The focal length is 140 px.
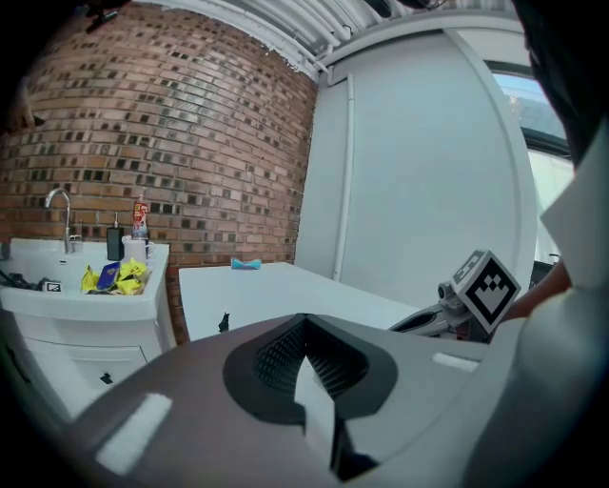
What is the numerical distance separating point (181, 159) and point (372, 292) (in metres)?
1.189

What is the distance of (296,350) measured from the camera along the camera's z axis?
8.2 centimetres

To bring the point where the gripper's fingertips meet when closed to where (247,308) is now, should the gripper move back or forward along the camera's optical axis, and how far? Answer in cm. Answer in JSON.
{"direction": "forward", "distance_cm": 23.3}

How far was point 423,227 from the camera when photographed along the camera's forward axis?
0.547 meters

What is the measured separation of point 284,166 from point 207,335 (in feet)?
3.324

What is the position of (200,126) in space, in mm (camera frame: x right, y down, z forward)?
(-530, -602, 520)

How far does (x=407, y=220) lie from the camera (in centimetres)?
60.0

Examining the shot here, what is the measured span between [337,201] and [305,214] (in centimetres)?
27.6

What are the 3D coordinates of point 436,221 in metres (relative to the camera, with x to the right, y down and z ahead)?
(0.600, -0.096, 0.506)

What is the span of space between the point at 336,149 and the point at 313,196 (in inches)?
14.97

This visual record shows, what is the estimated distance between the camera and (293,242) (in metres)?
1.104

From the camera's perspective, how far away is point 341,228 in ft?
2.728

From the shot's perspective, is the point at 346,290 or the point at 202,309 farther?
the point at 346,290

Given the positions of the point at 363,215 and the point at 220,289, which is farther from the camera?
the point at 363,215

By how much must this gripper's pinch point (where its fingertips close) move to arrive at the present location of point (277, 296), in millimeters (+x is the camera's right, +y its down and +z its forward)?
(-90, 119, 328)

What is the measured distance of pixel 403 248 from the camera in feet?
2.006

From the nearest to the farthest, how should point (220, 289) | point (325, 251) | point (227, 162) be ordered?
point (220, 289) → point (227, 162) → point (325, 251)

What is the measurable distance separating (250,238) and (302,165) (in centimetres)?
68.5

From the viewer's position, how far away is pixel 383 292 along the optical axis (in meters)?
0.673

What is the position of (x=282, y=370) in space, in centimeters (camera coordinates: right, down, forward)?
(-1.2, 7.3, 6.6)

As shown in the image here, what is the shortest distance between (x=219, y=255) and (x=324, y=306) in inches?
24.96

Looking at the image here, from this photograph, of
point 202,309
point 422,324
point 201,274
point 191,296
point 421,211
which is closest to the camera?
point 422,324

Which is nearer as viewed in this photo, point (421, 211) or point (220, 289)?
point (220, 289)

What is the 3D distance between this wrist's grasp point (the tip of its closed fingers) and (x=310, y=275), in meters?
0.608

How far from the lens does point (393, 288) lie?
0.636 meters

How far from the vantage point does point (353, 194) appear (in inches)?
31.70

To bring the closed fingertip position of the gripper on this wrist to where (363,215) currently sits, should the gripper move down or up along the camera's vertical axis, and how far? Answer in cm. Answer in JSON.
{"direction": "up", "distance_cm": 20.5}
